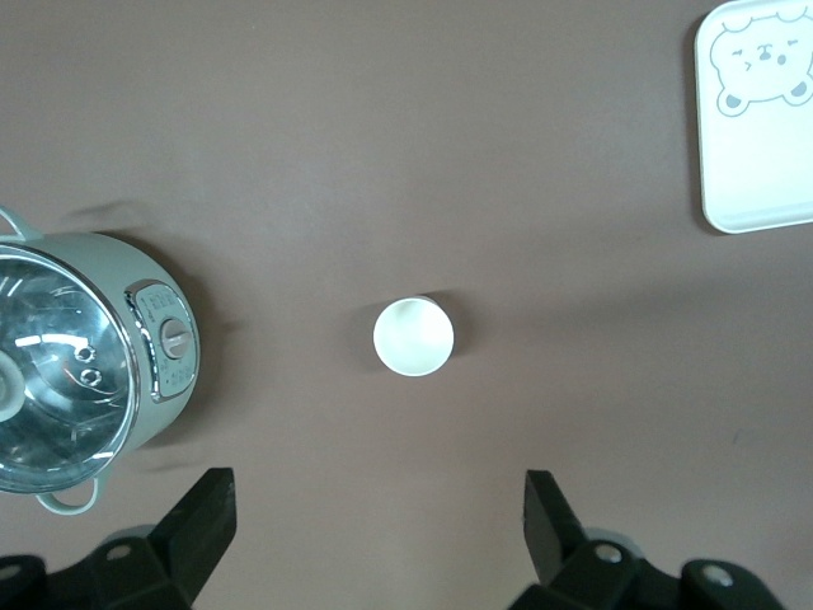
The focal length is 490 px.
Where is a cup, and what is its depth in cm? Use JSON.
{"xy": [413, 333], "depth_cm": 54.3}
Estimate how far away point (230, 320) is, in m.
0.568
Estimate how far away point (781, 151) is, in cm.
49.6
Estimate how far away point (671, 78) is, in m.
0.492
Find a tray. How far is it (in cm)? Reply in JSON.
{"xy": [755, 43], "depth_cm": 47.9}
